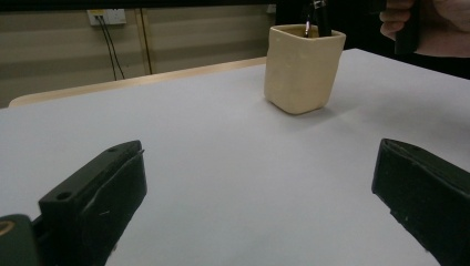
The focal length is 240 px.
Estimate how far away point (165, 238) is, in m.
0.18
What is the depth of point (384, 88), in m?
0.45
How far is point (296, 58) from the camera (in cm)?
30.1
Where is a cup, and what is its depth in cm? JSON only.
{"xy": [303, 59], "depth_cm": 29.7}
